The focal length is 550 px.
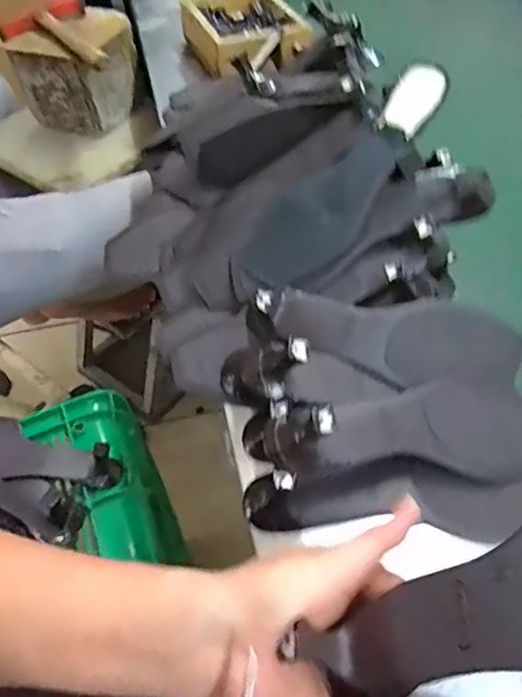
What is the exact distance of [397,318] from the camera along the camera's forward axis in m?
0.454

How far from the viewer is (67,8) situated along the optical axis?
2.878 ft

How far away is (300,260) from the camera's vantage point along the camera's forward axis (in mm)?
485

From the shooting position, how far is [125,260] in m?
0.594

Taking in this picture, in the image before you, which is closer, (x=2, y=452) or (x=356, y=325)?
(x=356, y=325)

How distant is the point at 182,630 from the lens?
0.256 meters

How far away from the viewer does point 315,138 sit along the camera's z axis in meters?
0.511

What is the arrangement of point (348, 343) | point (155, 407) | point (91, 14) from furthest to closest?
point (155, 407) → point (91, 14) → point (348, 343)

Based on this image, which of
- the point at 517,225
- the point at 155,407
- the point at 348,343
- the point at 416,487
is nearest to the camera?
the point at 416,487

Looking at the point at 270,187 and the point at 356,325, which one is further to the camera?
the point at 270,187

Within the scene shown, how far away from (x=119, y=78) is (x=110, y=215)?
311mm

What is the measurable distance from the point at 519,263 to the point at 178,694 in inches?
23.43

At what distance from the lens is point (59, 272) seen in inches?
29.10

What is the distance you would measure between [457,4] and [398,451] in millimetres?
1027

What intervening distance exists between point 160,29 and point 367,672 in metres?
1.084

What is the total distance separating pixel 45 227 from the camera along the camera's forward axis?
71.7cm

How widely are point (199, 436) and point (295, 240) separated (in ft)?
2.991

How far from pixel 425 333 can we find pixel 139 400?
3.467 feet

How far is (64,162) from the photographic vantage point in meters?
0.948

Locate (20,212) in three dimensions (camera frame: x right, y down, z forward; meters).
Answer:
(-0.318, -0.179, 0.727)

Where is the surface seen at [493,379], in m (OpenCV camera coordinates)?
(0.184, 0.024, 0.435)

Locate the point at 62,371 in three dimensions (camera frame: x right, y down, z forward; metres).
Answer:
(-0.554, 0.065, 1.528)

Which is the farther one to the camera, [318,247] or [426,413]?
[318,247]
